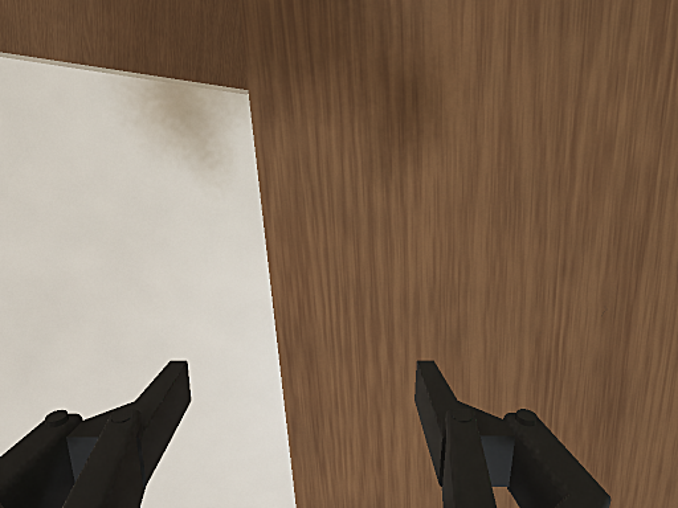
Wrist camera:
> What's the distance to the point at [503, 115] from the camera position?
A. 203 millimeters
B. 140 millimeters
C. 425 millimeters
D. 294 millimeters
A
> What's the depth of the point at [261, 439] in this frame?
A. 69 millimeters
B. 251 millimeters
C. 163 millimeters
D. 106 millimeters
B
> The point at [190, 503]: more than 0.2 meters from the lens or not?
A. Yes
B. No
A
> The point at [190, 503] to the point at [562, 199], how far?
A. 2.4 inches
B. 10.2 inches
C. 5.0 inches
B
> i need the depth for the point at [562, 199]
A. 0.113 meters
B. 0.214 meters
B
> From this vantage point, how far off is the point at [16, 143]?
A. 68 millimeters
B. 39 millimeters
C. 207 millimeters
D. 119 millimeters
C
